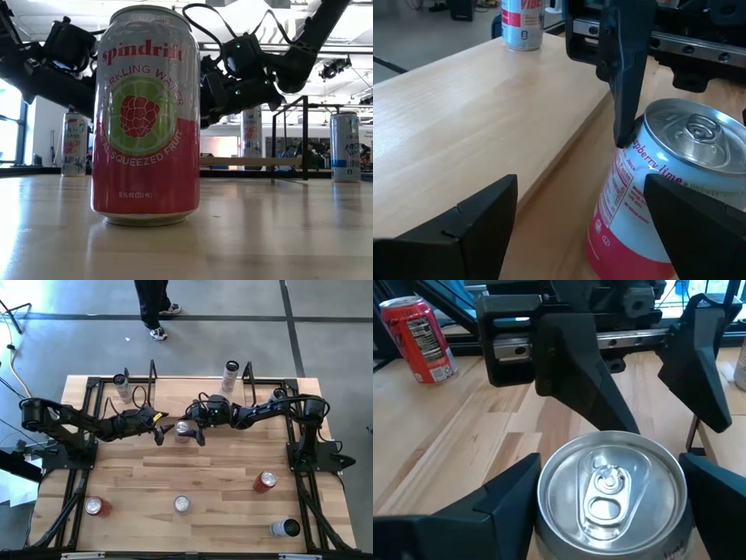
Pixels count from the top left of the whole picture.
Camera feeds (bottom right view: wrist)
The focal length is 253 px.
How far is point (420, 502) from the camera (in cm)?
24.0
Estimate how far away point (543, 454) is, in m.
0.278
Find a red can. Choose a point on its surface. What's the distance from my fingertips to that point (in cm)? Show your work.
Where the fingertips would meet: at (616, 463), depth: about 10.9 cm
Red can: at (416, 337), depth: about 36.1 cm
Forward = object depth - fingertip depth = 36.1 - 10.9 = 25.2 cm
Right of the fingertips: about -26.4 cm
Down from the fingertips: about -13.8 cm
Distance = sqrt(forward^2 + right^2 + down^2) = sqrt(25.2^2 + (-26.4)^2 + (-13.8)^2) = 39.0 cm
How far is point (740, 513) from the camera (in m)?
0.067
